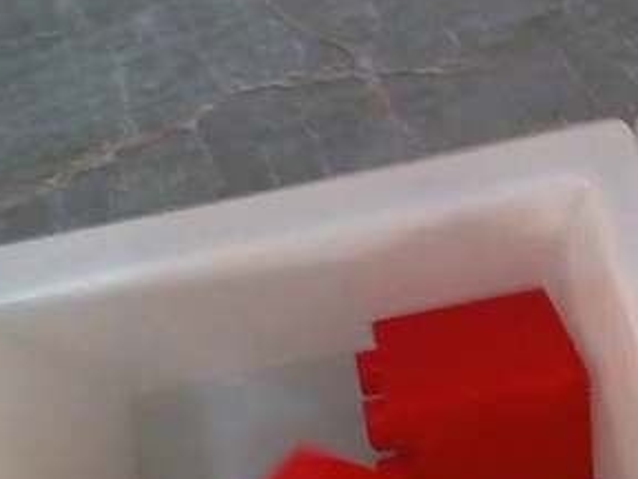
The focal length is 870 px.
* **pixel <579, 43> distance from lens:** 23.3 centimeters.
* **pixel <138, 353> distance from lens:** 16.6 centimeters.
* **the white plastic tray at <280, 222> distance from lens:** 14.0 centimeters.
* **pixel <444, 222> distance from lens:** 14.0 centimeters.
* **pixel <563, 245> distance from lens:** 15.1 centimeters.
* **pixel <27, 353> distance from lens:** 15.2 centimeters.
